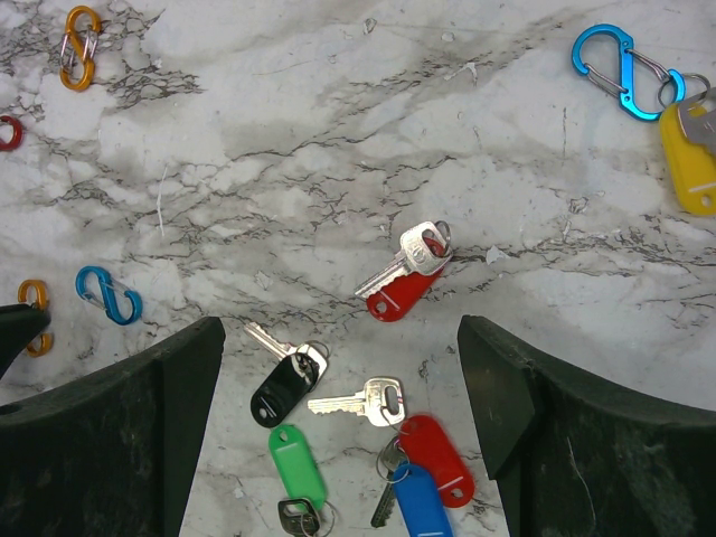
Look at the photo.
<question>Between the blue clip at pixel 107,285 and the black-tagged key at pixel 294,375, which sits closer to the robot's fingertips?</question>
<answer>The black-tagged key</answer>
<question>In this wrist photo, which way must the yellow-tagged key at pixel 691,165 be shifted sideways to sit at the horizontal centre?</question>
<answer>Left</answer>
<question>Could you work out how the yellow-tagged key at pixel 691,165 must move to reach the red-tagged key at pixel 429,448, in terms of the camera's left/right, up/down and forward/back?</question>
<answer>Left by 10.3 cm; down by 13.1 cm; forward by 3.6 cm</answer>
